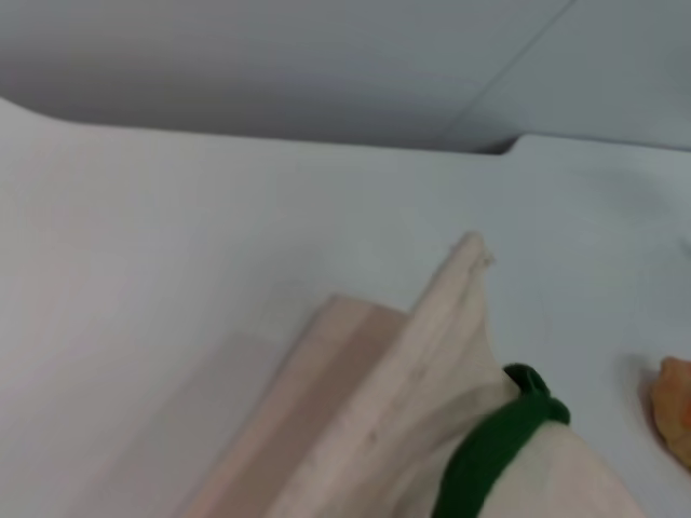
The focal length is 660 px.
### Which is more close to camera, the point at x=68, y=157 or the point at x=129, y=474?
The point at x=129, y=474

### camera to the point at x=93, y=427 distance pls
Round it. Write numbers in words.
Nine inches

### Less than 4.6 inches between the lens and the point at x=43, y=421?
Nope

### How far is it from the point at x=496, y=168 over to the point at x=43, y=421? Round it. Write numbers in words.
Thirteen inches

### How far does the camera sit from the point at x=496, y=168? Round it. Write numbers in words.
Eighteen inches

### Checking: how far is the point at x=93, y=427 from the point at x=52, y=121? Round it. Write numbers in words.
Five inches

